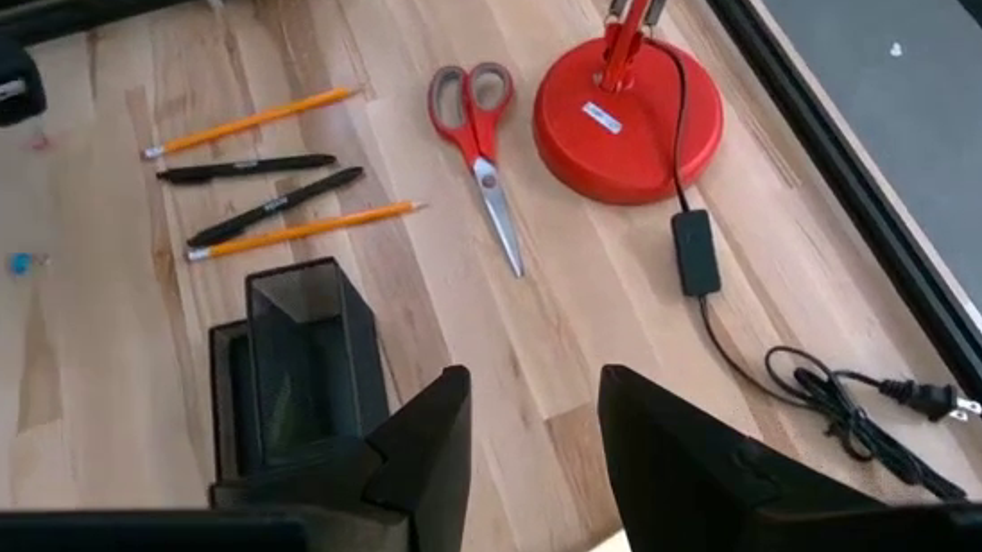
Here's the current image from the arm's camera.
* **claw tip to the red-handled scissors distance:** 40.6 cm
* **the red desk lamp L/R:** Right
* **depth of the red desk lamp:** 45.3 cm
